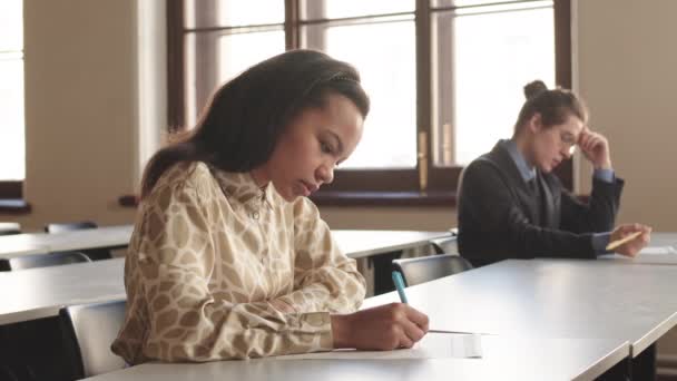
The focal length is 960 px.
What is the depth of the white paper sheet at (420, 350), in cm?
144.7
